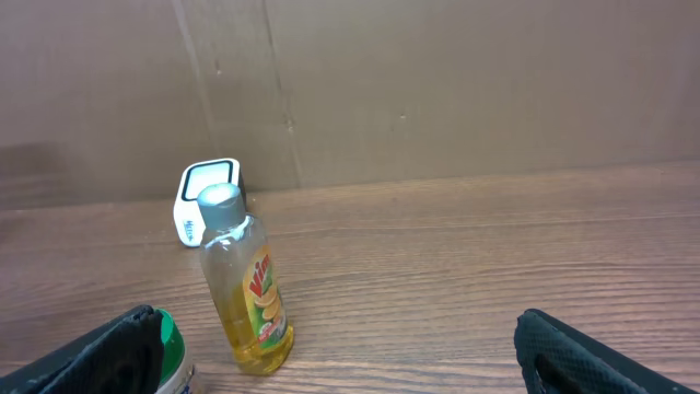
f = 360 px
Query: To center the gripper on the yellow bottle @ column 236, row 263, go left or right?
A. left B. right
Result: A
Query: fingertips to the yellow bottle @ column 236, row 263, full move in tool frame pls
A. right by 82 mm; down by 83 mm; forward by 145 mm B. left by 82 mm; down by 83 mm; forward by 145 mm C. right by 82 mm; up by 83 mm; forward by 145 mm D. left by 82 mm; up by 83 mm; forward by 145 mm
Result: B
